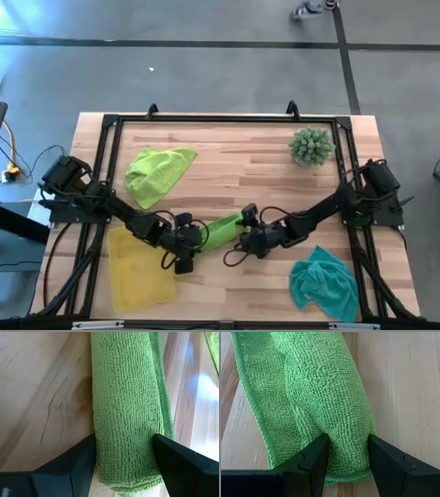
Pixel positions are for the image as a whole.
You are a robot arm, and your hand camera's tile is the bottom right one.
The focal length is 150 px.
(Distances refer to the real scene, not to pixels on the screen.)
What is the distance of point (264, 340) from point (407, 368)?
0.454ft

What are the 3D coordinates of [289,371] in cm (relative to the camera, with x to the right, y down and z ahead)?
(-3.2, -3.3, 11.7)

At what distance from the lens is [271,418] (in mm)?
123

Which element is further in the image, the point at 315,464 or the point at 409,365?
the point at 409,365

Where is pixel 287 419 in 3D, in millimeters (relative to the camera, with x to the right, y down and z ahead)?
(-35, 4, 123)

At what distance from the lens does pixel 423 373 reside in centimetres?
13.0

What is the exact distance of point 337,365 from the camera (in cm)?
10.7

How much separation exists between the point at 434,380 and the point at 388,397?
4.7 centimetres

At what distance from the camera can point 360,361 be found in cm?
13.6

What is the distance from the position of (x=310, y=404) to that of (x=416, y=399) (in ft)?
0.297

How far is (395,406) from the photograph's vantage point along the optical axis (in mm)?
123

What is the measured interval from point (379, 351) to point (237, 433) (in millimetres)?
147

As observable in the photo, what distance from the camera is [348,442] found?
10.0 cm

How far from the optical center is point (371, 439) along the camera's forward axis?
0.094m

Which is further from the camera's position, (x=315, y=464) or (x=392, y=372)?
(x=392, y=372)

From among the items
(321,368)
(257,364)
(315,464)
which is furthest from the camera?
(257,364)

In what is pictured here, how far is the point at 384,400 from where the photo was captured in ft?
0.412
